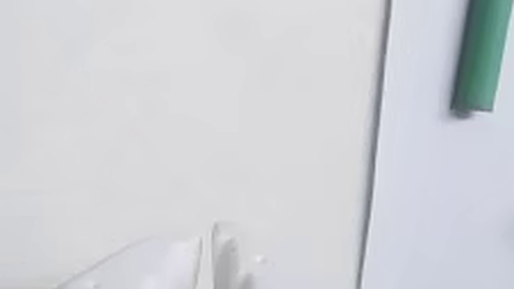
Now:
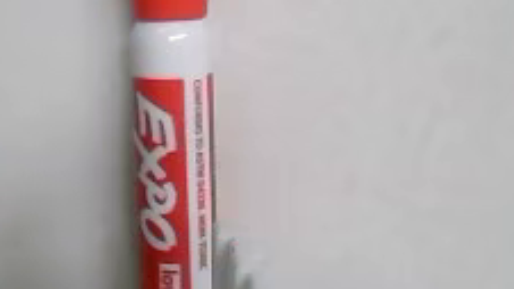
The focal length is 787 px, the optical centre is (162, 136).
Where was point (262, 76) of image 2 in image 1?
out of view
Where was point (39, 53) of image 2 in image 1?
out of view
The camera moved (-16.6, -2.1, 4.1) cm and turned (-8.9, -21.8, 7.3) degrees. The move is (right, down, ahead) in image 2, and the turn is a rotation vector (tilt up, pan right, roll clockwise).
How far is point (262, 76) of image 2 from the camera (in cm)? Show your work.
Same point in image 1: out of view, so can't triangulate
Depth by eye ≈ 16.4 cm
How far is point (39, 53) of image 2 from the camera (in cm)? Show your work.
Same point in image 1: out of view, so can't triangulate
Depth by eye ≈ 16.3 cm
